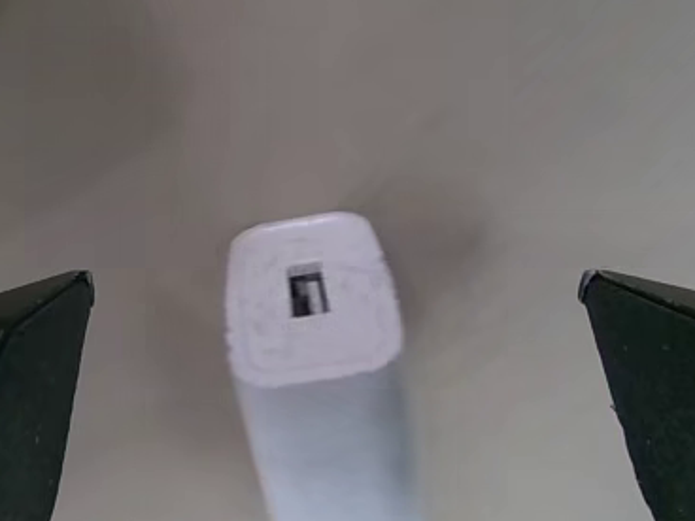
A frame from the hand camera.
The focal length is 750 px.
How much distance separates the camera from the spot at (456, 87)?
Approx. 10.9 centimeters.

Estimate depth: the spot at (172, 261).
Approx. 11.7 centimeters.

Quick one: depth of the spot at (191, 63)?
Approx. 10.0 centimeters.

